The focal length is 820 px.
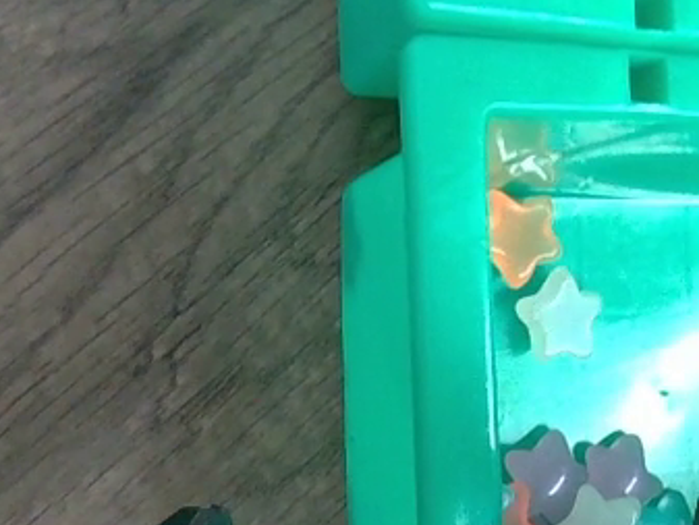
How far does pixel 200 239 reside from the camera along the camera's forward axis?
0.562 ft

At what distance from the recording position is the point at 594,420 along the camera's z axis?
0.188 meters

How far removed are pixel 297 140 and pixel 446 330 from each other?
0.087 metres

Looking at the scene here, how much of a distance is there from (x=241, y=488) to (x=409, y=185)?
0.094 m

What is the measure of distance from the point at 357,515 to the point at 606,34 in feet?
0.347

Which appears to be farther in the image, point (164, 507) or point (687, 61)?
point (164, 507)

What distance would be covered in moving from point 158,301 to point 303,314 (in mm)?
29

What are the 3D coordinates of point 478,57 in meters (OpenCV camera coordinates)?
(0.017, -0.026, 0.103)

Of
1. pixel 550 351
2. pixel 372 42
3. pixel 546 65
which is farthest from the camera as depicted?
pixel 550 351

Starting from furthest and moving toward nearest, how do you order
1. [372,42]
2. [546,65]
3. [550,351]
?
[550,351] → [372,42] → [546,65]

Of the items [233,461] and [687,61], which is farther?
[233,461]

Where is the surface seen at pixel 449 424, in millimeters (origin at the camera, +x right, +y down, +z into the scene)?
(12, 20, 100)

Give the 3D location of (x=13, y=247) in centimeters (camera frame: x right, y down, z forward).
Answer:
(-6.3, -0.3, 16.3)

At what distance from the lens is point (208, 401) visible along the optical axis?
0.170m

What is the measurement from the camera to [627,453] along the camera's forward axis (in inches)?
7.35

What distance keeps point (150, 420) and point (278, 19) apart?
0.286ft

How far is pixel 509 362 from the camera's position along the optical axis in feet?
0.598

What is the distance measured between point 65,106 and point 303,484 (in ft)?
0.295

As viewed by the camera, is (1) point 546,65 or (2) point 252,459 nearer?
(1) point 546,65

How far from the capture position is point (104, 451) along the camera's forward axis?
165 mm

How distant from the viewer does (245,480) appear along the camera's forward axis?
17.1cm

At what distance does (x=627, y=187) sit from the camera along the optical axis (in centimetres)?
17.7

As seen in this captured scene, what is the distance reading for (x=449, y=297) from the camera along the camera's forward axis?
100 millimetres
